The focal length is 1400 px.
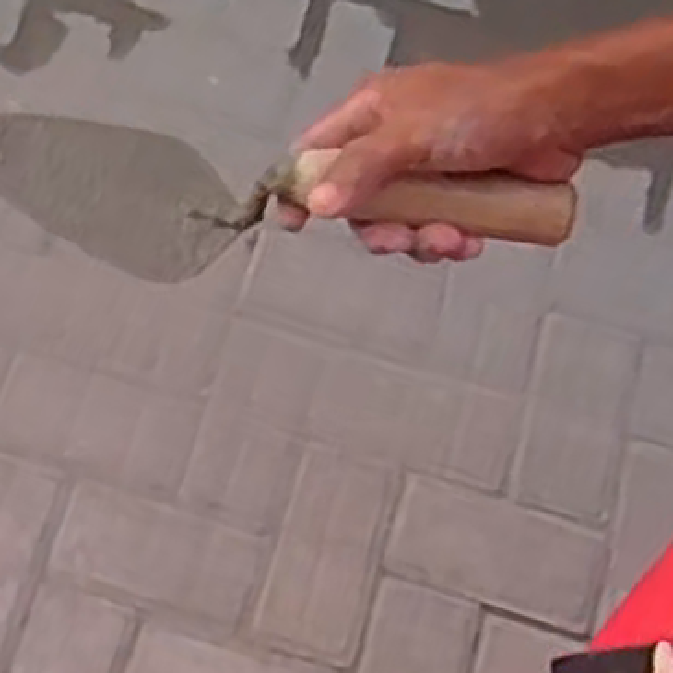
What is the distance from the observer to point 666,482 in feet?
4.61

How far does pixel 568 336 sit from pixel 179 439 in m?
0.41

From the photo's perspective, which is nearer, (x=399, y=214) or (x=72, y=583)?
(x=399, y=214)

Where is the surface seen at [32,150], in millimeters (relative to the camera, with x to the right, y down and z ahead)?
(-136, -83, 615)

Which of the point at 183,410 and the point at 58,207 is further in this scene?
the point at 183,410

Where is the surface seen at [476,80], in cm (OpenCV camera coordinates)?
(5.8, -10.6, 57.9)

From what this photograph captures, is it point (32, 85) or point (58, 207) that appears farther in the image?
point (32, 85)

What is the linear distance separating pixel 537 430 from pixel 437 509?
0.432 feet

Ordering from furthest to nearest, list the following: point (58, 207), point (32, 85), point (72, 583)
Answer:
point (32, 85), point (72, 583), point (58, 207)

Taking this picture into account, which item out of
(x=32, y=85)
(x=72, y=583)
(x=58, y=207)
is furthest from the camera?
(x=32, y=85)

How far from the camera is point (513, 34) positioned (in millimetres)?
1549

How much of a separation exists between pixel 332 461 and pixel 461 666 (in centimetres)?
22.2

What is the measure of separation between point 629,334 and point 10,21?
74.7 cm

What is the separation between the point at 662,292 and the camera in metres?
1.46

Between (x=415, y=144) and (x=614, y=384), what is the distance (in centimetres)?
89.9

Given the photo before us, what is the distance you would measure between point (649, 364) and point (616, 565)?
8.05 inches

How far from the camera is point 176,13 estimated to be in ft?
5.02

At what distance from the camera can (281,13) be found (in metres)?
1.53

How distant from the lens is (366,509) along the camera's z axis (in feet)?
4.51

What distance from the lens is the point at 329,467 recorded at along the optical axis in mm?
1388

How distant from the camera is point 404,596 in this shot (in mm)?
1347

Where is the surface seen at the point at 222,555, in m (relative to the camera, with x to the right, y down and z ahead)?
(-0.109, 0.206, 1.355)

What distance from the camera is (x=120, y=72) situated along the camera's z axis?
151.8 cm
